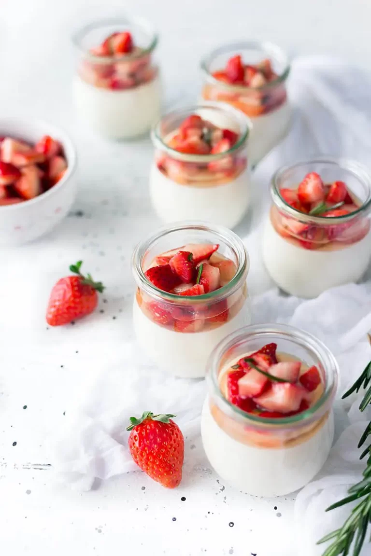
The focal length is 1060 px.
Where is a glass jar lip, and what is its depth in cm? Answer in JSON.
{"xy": [283, 334], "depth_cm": 60.2}
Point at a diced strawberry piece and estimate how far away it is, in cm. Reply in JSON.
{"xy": [281, 397], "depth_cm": 55.4}
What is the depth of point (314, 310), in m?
0.681
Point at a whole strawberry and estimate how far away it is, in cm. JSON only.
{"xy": [157, 447], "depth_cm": 58.8}
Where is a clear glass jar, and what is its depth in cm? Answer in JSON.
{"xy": [264, 437], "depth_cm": 56.1}
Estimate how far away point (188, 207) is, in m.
0.737
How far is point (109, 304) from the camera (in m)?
0.717
